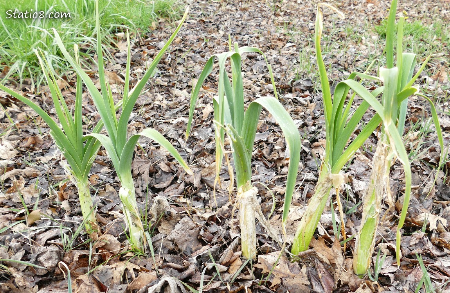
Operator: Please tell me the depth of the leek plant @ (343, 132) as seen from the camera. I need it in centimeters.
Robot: 61.0 centimetres
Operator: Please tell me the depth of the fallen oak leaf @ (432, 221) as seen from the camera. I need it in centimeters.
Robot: 83.0 centimetres
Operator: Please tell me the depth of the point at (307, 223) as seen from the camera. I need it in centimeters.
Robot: 67.4 centimetres
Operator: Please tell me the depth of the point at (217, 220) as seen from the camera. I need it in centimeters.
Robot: 87.7 centimetres
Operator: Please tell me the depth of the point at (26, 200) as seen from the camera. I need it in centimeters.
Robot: 93.2 centimetres
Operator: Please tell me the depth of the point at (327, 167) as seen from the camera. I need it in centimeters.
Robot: 63.5 centimetres
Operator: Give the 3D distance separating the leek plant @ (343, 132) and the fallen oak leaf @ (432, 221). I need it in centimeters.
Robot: 38.5 centimetres
